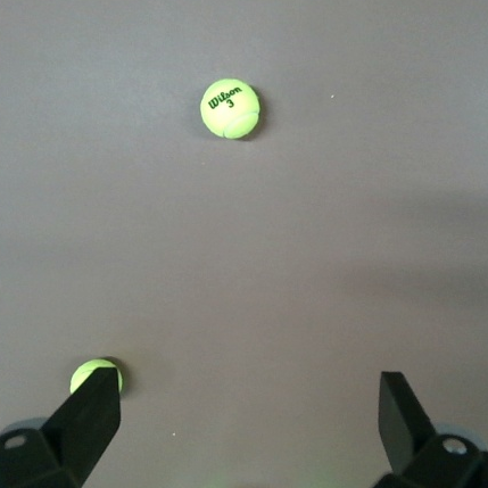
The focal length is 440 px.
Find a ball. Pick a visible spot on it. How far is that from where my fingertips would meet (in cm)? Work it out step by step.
Where the fingertips would meet: pixel (250, 395), depth ≈ 16.4 cm
Ball: pixel (230, 104), depth ≈ 49.5 cm
Ahead = object depth - fingertip depth = 49.5 - 16.4 = 33.1 cm
Right of the fingertips ≈ -4.3 cm
Down from the fingertips ≈ -20.3 cm
Straight-line distance = √(ahead² + right² + down²) = √(33.1² + (-4.3)² + (-20.3)²) = 39.1 cm
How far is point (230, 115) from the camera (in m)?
0.500
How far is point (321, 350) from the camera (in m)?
0.608
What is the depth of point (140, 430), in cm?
66.0
